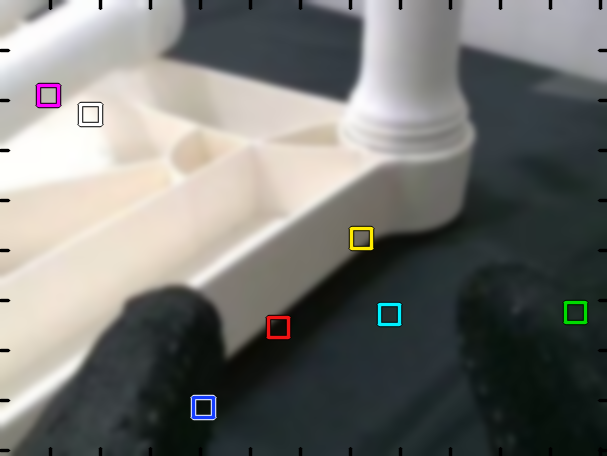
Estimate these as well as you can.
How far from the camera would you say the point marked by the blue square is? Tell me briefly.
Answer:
8.6 centimeters or so.
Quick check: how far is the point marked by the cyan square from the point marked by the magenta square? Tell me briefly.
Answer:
Just about 16.9 centimeters.
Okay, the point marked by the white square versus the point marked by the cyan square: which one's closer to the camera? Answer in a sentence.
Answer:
The closer one is the point marked by the cyan square.
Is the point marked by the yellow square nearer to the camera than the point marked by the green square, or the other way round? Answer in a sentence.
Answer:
The point marked by the green square is closer to the camera.
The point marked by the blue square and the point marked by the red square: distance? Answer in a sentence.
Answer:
It's about 17.8 centimeters.
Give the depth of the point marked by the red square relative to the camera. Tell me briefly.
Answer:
Approximately 26.2 centimeters.
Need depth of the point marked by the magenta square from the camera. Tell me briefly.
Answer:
Around 29.9 centimeters.
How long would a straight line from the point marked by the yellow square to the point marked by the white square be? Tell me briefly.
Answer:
About 17.9 centimeters, straight-line.
